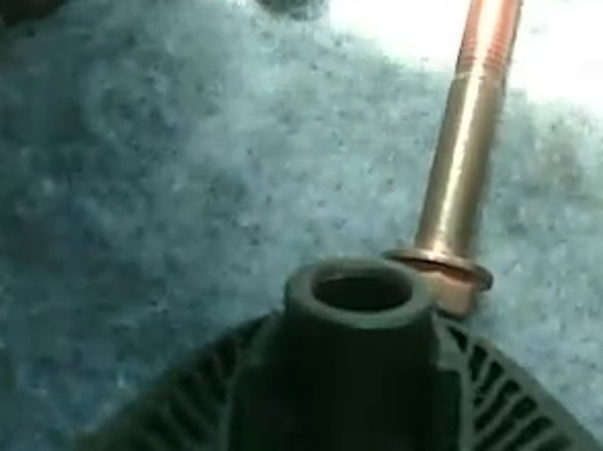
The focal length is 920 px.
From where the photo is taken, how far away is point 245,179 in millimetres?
176

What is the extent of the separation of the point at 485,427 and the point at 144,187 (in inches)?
3.67

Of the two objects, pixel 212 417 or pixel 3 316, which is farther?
pixel 3 316

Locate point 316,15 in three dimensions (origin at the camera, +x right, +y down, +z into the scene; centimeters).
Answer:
(0.3, -4.2, 18.2)

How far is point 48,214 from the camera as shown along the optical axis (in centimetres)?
17.8

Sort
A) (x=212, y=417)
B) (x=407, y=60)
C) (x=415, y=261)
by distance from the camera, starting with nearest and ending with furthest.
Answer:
(x=212, y=417), (x=415, y=261), (x=407, y=60)

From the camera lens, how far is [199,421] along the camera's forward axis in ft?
0.348

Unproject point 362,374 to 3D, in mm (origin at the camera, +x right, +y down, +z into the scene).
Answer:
(7, 18, 114)

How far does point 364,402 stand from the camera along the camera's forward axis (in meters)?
0.115

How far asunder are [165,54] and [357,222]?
0.050m

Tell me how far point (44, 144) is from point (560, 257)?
9.9 centimetres

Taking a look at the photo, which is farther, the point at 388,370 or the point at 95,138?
the point at 95,138

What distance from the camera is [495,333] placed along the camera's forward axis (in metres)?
0.166

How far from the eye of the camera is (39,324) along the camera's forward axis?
0.174m

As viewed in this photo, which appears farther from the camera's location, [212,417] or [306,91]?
[306,91]

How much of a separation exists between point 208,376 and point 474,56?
8.6 centimetres

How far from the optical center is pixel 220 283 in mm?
172

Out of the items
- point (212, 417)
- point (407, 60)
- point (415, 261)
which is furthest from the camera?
point (407, 60)

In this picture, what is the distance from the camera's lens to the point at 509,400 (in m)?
0.109

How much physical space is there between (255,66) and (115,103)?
27 millimetres

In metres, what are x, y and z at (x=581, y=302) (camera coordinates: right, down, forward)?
(0.051, 0.014, 0.166)

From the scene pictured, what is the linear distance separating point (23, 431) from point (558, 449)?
0.344ft

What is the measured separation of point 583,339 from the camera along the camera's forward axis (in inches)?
6.48
